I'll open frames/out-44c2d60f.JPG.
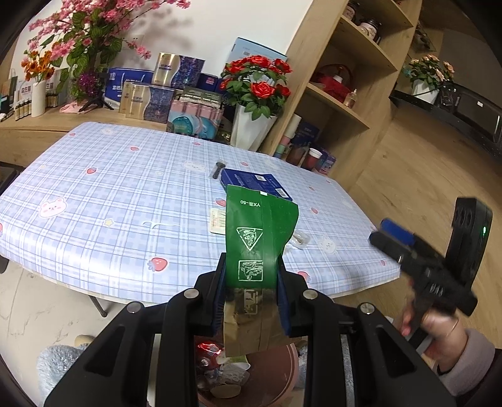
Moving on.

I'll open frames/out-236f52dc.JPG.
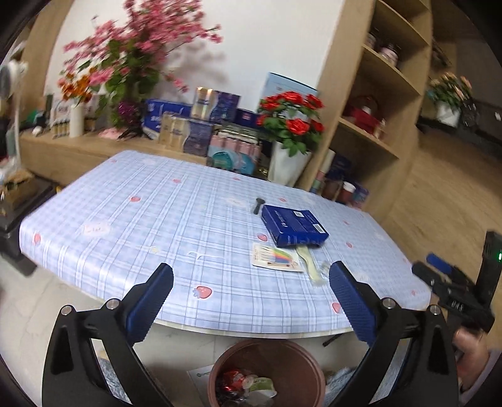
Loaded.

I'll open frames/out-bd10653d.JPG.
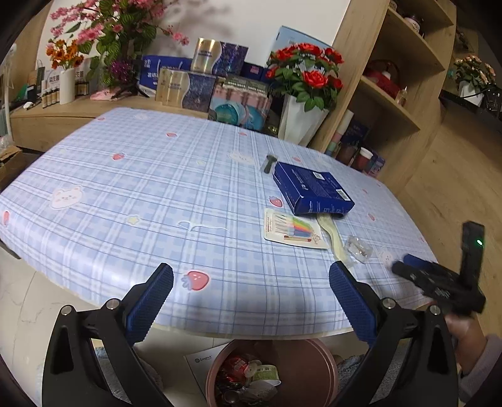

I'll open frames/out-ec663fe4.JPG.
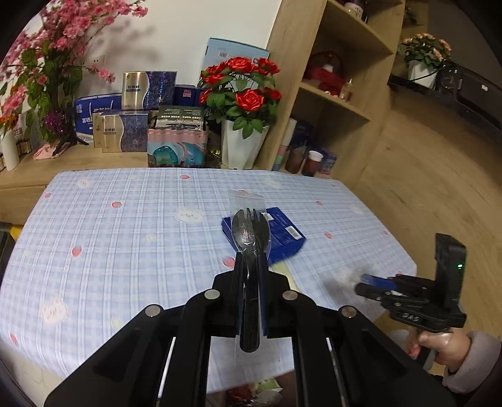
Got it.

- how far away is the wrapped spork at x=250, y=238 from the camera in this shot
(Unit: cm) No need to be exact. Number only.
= 13
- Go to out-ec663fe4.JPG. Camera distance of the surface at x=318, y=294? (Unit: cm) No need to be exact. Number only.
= 35
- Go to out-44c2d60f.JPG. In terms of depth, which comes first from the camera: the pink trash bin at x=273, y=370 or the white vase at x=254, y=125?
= pink trash bin
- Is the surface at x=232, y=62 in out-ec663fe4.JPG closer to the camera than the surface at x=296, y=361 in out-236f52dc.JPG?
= No.
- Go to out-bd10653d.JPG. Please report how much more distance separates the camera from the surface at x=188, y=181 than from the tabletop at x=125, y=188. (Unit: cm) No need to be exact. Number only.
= 6
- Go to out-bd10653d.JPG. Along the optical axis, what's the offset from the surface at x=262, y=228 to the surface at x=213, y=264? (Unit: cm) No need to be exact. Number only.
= -7
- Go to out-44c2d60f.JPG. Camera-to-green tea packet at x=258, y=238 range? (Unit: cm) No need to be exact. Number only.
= 11
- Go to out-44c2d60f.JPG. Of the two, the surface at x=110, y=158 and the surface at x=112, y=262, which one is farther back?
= surface at x=110, y=158
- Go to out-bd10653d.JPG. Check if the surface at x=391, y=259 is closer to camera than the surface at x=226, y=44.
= Yes.
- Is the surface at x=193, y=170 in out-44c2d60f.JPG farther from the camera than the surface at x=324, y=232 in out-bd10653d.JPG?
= Yes.
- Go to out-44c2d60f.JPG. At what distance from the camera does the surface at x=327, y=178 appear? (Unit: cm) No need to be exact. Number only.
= 91
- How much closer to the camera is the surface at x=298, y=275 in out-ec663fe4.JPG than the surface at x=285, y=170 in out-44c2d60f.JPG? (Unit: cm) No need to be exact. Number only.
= 36
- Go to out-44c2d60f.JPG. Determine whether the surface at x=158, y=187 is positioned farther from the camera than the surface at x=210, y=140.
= No.
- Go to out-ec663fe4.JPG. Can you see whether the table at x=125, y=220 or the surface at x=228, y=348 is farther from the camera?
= table at x=125, y=220
